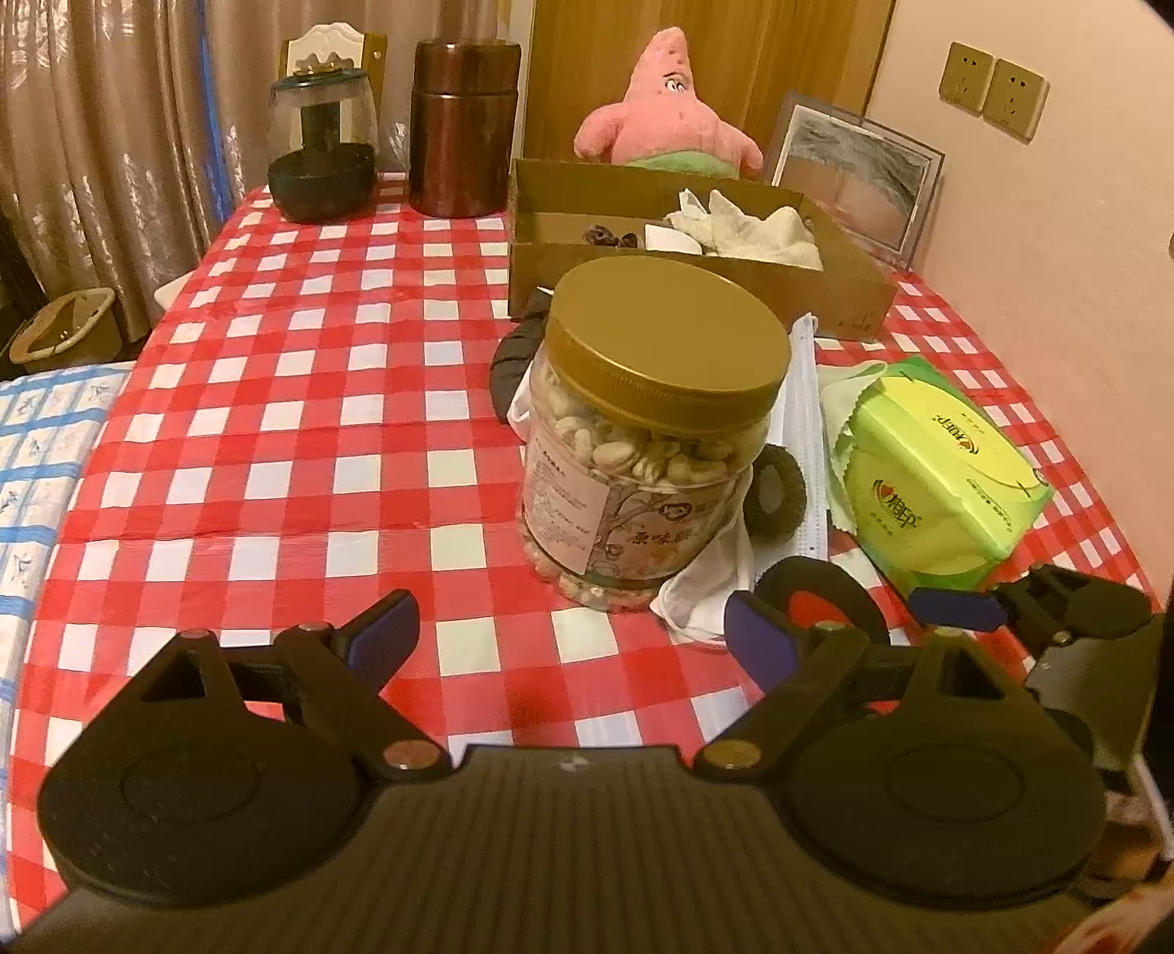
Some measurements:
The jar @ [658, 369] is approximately 0.09 m in width.
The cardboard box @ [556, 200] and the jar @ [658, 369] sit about 0.44 m from each other.
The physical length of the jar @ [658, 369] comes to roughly 0.16 m.
